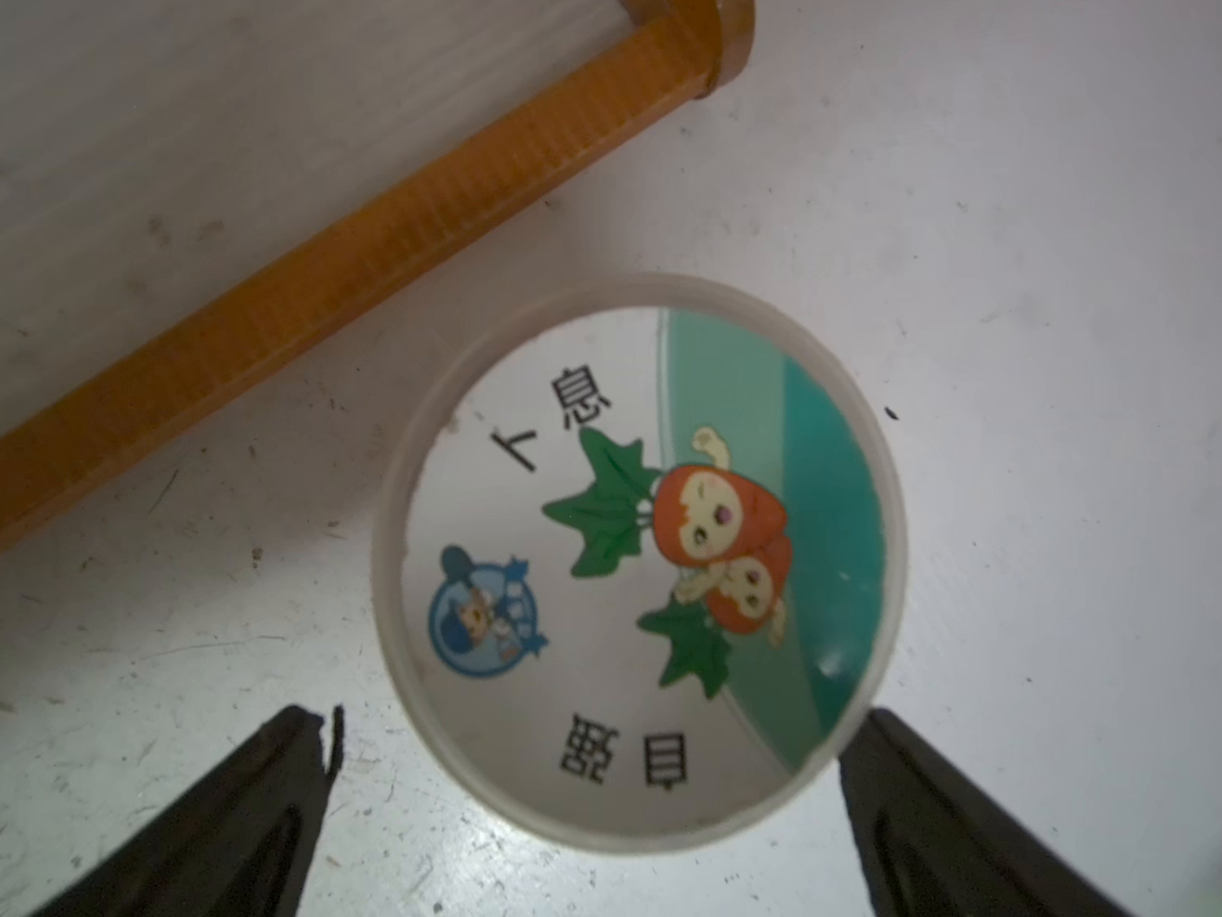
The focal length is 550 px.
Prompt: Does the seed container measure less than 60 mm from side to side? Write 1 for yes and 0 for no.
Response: 0

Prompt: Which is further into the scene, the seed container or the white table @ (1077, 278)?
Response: The white table

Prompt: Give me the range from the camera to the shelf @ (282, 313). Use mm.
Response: 136 mm

